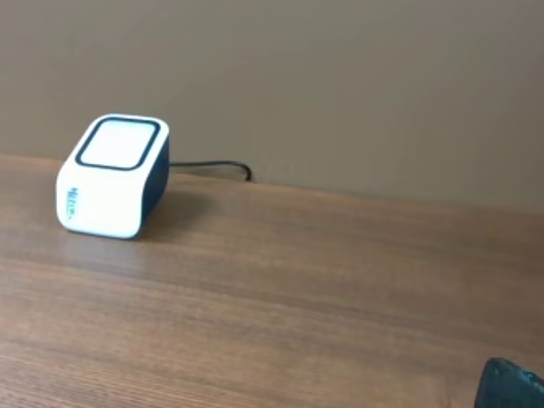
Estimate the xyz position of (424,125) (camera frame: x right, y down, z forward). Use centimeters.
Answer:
(16.4, -8.5, 58.7)

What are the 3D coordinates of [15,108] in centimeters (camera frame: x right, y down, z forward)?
(-33.2, -12.4, 64.9)

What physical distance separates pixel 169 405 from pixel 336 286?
0.602 ft

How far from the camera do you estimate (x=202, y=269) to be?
46.5 cm

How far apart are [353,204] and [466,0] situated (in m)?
0.235

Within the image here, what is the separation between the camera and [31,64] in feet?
2.033

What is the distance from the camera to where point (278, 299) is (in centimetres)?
43.2

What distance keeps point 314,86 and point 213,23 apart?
13.1cm

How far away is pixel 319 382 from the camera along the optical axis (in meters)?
0.354

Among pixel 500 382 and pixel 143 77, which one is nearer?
pixel 500 382

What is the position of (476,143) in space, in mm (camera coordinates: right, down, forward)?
(219, -65, 589)

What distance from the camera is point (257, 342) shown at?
38.5cm

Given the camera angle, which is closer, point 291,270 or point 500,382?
point 500,382

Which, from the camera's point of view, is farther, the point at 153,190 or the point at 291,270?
the point at 153,190

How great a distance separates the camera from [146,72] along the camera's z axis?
0.605 m

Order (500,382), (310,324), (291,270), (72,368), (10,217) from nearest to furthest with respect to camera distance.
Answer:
(500,382) → (72,368) → (310,324) → (291,270) → (10,217)

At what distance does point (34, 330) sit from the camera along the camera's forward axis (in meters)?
0.376

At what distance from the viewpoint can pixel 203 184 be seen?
24.53 inches

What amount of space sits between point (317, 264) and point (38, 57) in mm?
421

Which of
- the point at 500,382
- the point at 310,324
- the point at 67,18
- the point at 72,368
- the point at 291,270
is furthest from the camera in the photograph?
the point at 67,18

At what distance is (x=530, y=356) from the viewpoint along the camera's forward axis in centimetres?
39.4

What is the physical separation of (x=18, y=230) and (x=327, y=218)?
1.033ft

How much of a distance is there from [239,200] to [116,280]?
19.3 cm
